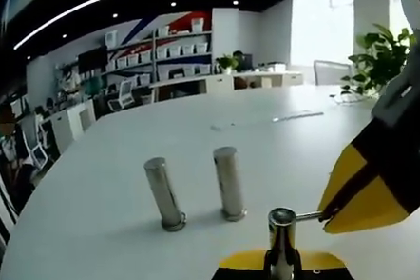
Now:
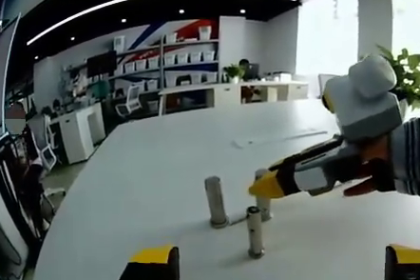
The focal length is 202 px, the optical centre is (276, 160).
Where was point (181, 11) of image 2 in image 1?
[173, 4]
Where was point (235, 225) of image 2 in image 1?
[193, 227]
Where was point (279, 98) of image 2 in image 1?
[273, 86]
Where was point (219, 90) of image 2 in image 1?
[211, 81]
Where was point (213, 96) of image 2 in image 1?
[205, 87]
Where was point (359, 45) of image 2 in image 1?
[355, 34]
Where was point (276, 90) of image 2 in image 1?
[271, 80]
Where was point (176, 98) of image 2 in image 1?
[169, 92]
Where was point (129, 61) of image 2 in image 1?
[121, 56]
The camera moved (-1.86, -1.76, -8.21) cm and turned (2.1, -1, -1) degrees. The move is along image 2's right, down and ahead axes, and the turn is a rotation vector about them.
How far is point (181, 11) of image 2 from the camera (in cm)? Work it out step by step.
In image 1: (173, 4)
Lens distortion: too large to triangulate
Depth by eye ≈ 358.2 cm
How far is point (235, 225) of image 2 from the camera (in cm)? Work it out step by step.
In image 1: (193, 227)
Lens distortion: too large to triangulate
Depth by eye ≈ 24.5 cm
